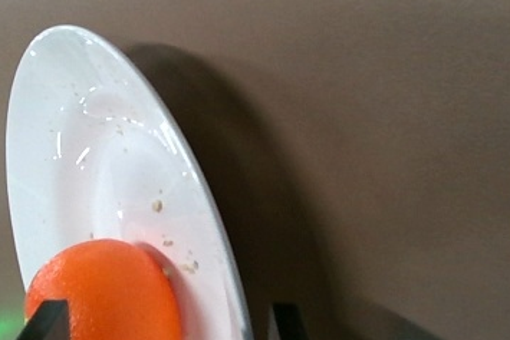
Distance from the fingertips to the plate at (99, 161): 5.2 in.
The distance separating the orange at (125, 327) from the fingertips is 2.2 in.
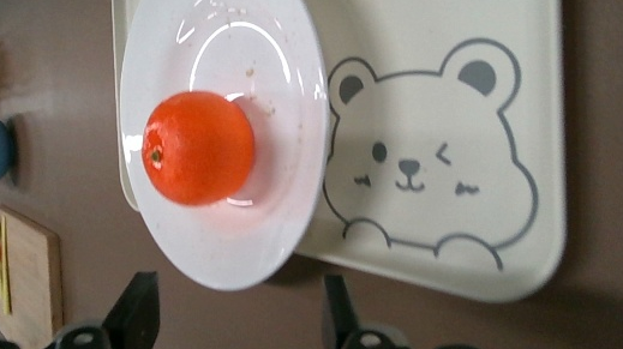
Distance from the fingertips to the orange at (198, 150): 4.4 in.
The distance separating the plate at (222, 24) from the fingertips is 8.5 in.
